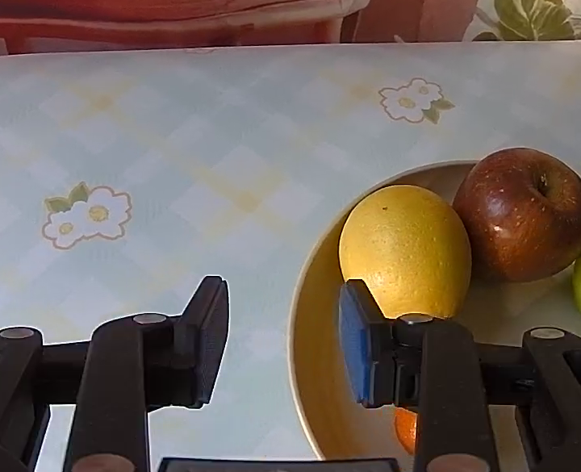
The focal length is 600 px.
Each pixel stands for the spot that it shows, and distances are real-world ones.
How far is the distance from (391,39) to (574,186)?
0.939 ft

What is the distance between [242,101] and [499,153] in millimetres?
144

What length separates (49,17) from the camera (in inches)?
16.10

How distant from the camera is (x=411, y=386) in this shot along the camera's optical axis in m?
0.107

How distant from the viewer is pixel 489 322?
257 millimetres

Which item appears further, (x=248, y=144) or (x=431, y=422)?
(x=248, y=144)

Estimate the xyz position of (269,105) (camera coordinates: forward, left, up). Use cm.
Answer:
(32.2, 1.2, 7.0)

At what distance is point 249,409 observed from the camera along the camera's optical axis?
23.3 cm

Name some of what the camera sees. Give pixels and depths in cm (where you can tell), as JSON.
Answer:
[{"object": "lemon", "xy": [403, 252], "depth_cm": 22.6}, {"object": "orange", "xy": [407, 430]}]

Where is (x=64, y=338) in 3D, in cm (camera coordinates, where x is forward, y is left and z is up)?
(24.0, 9.3, -4.5)

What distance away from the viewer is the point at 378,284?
9.06 inches

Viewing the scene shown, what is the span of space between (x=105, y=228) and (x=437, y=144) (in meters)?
0.177

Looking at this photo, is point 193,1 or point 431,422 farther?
point 193,1

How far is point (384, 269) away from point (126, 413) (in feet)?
0.536

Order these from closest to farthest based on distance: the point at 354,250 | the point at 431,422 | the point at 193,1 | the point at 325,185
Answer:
1. the point at 431,422
2. the point at 354,250
3. the point at 325,185
4. the point at 193,1

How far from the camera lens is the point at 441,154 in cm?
31.4

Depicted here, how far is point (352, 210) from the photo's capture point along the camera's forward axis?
0.252 metres

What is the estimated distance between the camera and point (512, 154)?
0.800 feet
